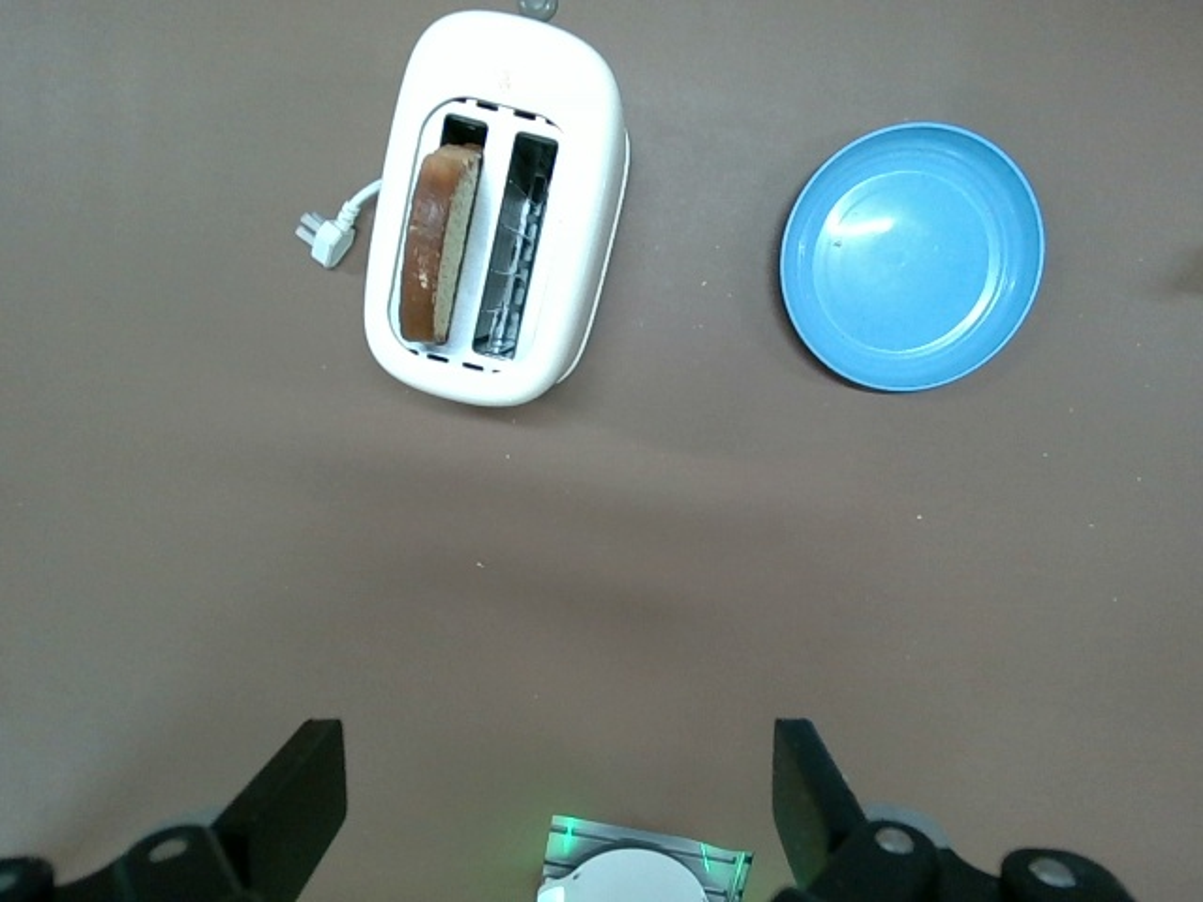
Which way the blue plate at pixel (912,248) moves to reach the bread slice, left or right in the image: left.
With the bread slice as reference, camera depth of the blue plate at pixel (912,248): farther.
